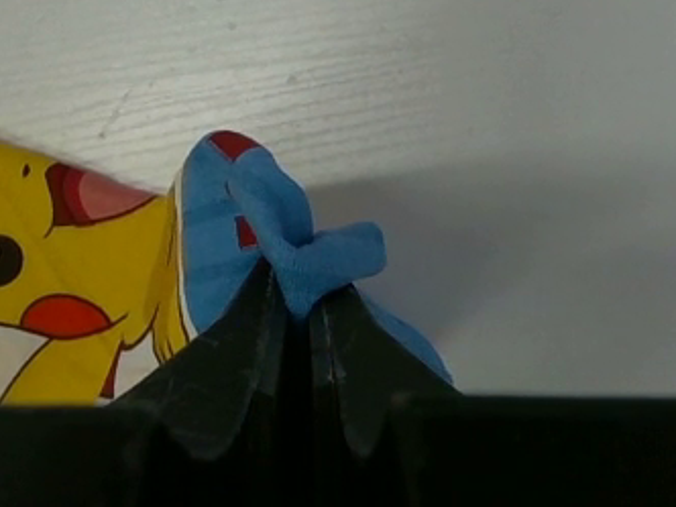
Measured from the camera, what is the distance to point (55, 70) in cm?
28.6

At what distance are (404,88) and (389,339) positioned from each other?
0.187 meters

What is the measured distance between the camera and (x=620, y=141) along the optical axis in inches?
10.65

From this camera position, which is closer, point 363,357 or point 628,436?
point 628,436

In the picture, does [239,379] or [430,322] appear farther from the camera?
[430,322]

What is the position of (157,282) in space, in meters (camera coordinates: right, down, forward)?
(-0.062, 0.009, 0.277)

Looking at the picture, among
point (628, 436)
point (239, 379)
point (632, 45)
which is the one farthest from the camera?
point (632, 45)

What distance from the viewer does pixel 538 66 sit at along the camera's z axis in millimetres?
271

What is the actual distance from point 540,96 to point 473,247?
0.056 m

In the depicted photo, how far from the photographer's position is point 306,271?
0.120 meters

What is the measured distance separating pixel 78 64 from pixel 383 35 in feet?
0.367

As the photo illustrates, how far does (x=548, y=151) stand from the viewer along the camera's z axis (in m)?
0.274

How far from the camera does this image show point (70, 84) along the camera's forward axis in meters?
0.286

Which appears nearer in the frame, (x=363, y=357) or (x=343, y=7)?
(x=363, y=357)

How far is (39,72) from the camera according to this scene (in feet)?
0.940

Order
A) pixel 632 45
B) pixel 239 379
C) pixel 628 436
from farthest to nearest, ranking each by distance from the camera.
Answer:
1. pixel 632 45
2. pixel 239 379
3. pixel 628 436

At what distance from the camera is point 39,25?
0.285m

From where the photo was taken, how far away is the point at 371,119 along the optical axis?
27.8 cm

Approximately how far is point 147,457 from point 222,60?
25.2 cm

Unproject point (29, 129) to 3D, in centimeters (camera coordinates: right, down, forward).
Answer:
(-11.5, -4.6, 28.9)

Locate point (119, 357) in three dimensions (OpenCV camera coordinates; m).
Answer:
(-0.076, 0.036, 0.282)

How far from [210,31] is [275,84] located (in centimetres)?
3.0
